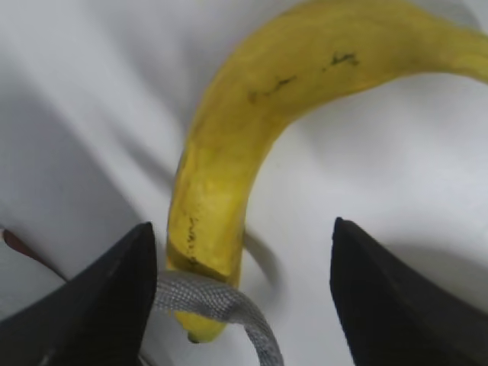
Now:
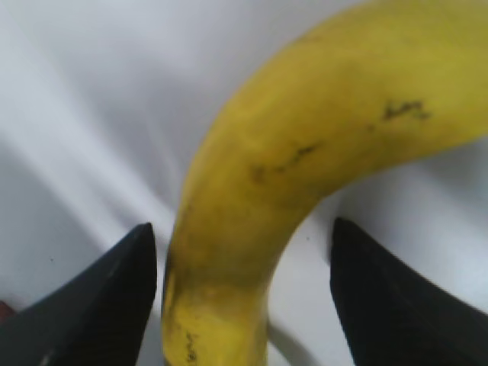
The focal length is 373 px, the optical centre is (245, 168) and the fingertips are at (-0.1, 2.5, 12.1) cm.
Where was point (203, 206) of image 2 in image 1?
[211, 121]
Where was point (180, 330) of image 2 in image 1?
[185, 215]
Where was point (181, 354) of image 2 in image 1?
[184, 235]
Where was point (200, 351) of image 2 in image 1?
[198, 232]
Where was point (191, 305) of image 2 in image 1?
[195, 195]
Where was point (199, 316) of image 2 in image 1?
[200, 204]
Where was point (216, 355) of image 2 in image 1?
[210, 235]
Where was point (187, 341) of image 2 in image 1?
[190, 225]
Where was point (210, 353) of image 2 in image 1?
[206, 234]
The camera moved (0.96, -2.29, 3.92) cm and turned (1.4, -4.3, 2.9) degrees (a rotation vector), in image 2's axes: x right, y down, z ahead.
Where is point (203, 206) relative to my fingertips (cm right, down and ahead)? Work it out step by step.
Same point in image 1: (211, 121)
Lens distortion: small
With the camera's turn undone = (211, 121) rotated by (-1.4, 4.3, -2.9) degrees = (237, 131)
Parallax in y = 131 − 206 = -75 px
Pixels from centre = 131 − 168 = -37 px
Depth = (focal length × move down − pixels from centre × move ahead) ÷ parallax = (373 × (-2.29) − (-37) × 3.92) ÷ (-75) = (-854.17 − (-145.04)) ÷ (-75) = -709.13 ÷ (-75) = 9.5 cm
Right of the camera = (x − centre x) × depth ÷ focal length = (203 − 245) × 9.5 ÷ 373 = -1.1 cm
Down from the camera = (y − centre y) × depth ÷ focal length = (206 − 168) × 9.5 ÷ 373 = 1.0 cm
Offset = (right, down, depth) − fingertips = (-1.1, 1.0, 9.5) − (-0.1, 2.5, 12.1) = (-1.0, -1.5, -2.6) cm
Between the fingers? no
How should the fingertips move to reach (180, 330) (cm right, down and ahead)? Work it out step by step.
Same point in image 1: (185, 215)
Lens distortion: small
With the camera's turn undone = (185, 215) rotated by (-1.4, 4.3, -2.9) degrees = (216, 226)
Parallax in y = 226 − 330 = -104 px
Pixels from centre = 226 − 168 = 58 px
Depth = (focal length × move down − pixels from centre × move ahead) ÷ parallax = (373 × (-2.29) − 58 × 3.92) ÷ (-104) = (-854.17 − 227.36) ÷ (-104) = -1081.53 ÷ (-104) = 10.4 cm
Right of the camera = (x − centre x) × depth ÷ focal length = (180 − 245) × 10.4 ÷ 373 = -1.8 cm
Down from the camera = (y − centre y) × depth ÷ focal length = (330 − 168) × 10.4 ÷ 373 = 4.5 cm
Offset = (right, down, depth) − fingertips = (-1.8, 4.5, 10.4) − (-0.1, 2.5, 12.1) = (-1.7, 2.0, -1.7) cm
Between the fingers? maybe
